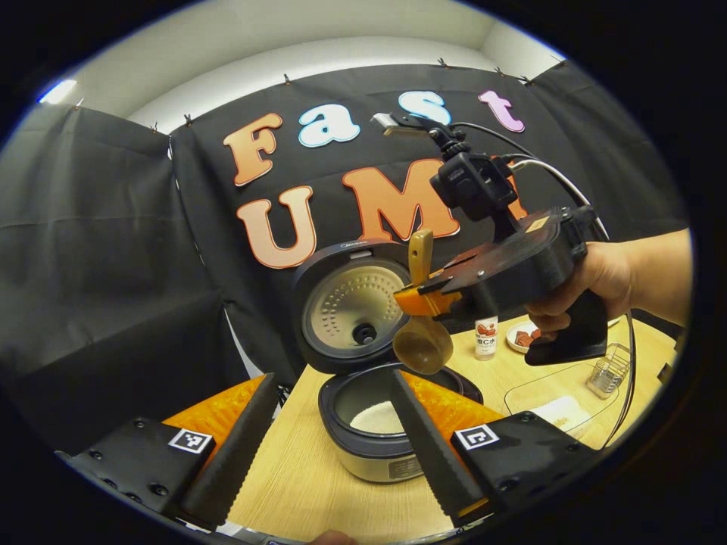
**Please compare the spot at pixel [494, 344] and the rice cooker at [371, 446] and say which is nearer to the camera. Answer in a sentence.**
The rice cooker at [371, 446] is nearer.

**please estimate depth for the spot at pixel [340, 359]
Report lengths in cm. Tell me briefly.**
About 41.2 cm from the camera.

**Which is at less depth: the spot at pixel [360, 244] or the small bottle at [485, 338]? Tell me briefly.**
the spot at pixel [360, 244]

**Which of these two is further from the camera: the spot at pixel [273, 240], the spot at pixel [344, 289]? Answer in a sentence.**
The spot at pixel [273, 240] lies farther out.

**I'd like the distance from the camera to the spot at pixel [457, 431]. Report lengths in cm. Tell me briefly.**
Somewhere near 6.9 cm.

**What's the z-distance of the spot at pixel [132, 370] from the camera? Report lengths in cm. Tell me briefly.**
About 39.6 cm.

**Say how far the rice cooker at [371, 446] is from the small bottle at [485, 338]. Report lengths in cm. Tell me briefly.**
Around 48.5 cm.

